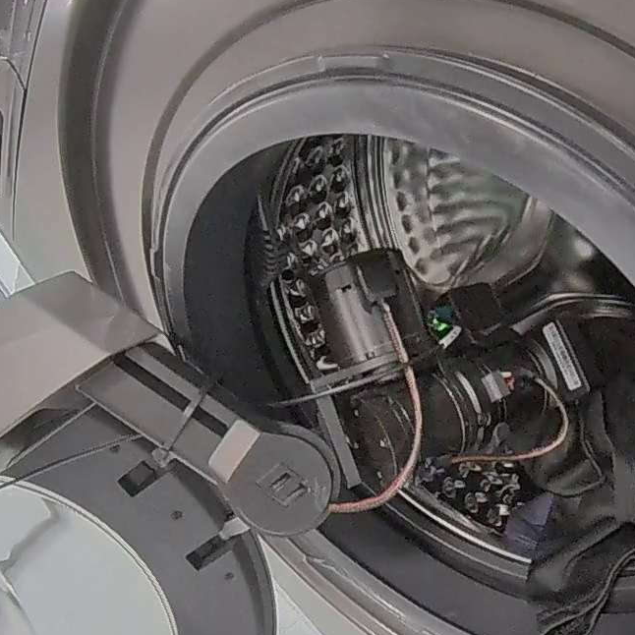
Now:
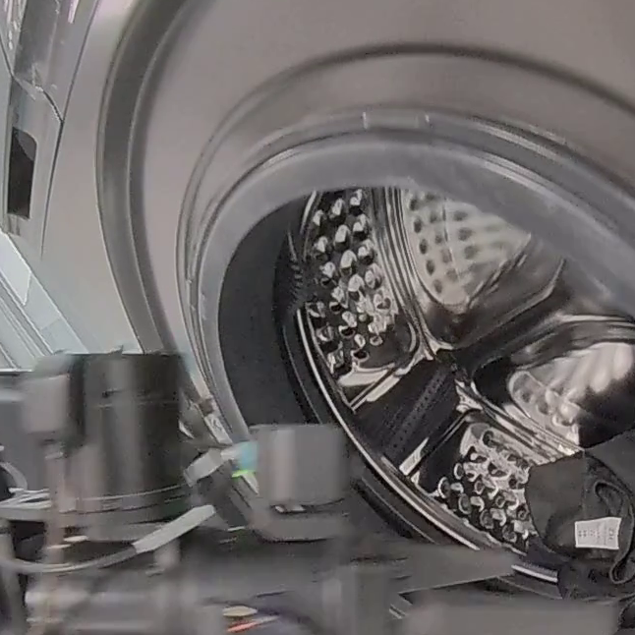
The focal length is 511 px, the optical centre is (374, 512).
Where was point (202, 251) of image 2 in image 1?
[165, 213]
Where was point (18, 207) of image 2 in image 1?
out of view
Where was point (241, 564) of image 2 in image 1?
moved
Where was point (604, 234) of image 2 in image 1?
[578, 169]
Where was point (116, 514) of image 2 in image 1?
moved
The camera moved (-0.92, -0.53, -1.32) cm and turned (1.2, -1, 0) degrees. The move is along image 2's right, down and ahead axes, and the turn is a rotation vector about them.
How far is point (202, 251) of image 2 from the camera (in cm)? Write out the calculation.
Match in image 1: (165, 213)
Lens distortion: too large to triangulate
Depth by eye ≈ 21.2 cm
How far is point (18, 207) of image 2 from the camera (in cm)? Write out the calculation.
Match in image 1: out of view, so can't triangulate
Depth by eye ≈ 29.3 cm
